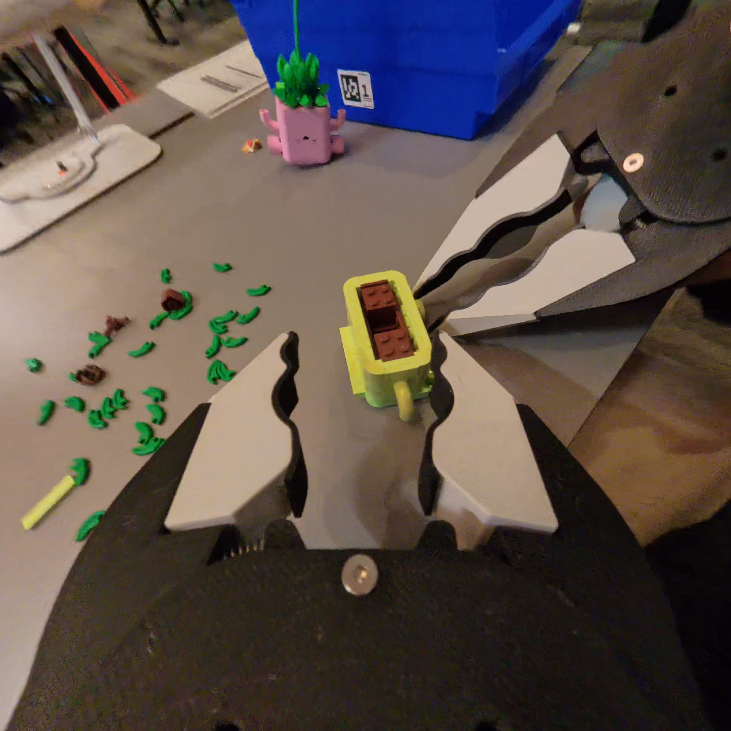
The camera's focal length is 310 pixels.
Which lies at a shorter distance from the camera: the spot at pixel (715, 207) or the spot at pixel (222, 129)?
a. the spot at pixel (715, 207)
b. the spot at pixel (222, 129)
a. the spot at pixel (715, 207)
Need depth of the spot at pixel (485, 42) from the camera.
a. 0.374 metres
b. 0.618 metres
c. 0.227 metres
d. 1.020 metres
c. 0.227 metres
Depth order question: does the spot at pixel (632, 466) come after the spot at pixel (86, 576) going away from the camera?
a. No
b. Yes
b. Yes
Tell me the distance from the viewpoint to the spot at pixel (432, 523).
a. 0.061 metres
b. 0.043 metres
a. 0.061 metres
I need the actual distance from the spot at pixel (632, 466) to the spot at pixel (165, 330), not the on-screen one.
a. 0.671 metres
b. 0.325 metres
b. 0.325 metres
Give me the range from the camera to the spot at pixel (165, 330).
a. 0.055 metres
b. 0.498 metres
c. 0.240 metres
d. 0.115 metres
c. 0.240 metres
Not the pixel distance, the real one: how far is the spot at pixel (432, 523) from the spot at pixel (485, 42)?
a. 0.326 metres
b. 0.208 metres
a. 0.326 metres
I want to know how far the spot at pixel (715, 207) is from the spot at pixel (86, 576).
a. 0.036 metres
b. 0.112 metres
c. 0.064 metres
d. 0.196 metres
d. 0.196 metres
